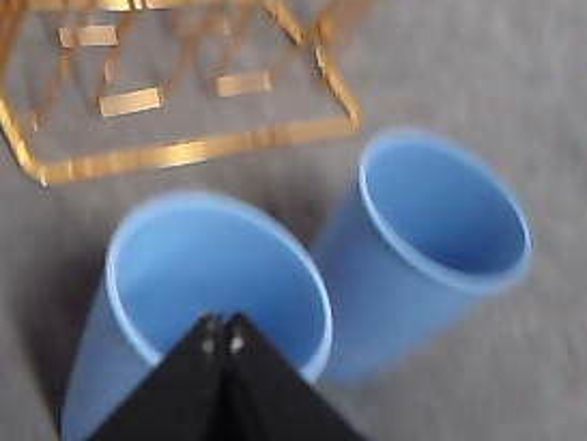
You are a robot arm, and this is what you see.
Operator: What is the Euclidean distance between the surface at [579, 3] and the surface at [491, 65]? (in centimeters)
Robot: About 17.7 centimetres
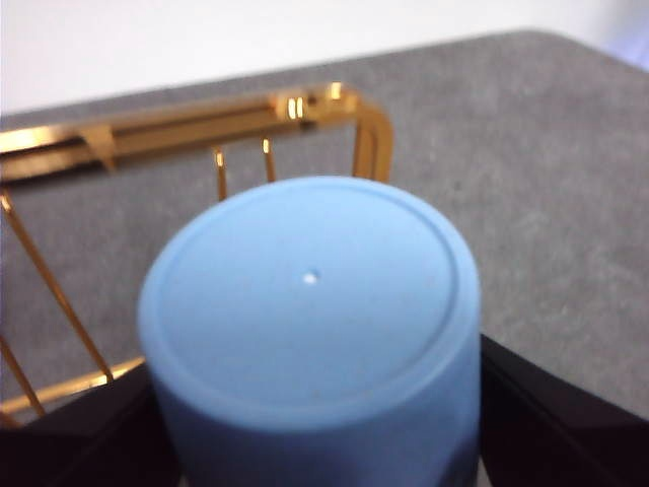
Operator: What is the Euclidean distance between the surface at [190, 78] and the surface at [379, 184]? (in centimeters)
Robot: About 47.7 centimetres
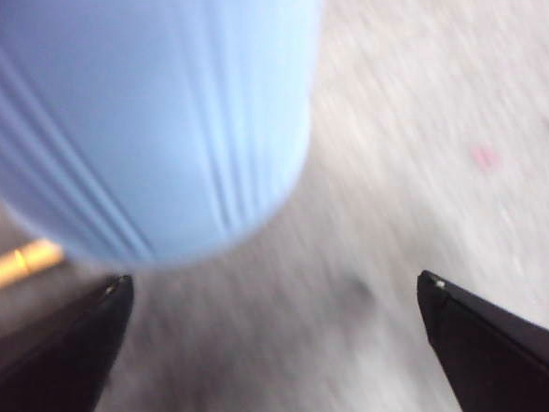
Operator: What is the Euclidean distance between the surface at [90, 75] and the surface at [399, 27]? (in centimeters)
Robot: About 15.3 centimetres
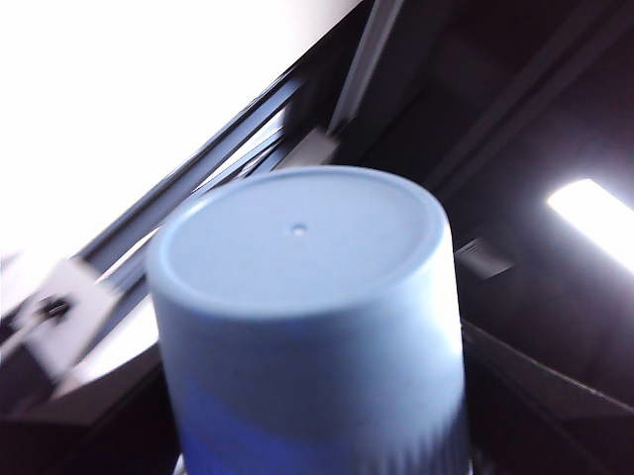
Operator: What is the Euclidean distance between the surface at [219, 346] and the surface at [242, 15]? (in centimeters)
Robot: About 132.3 centimetres
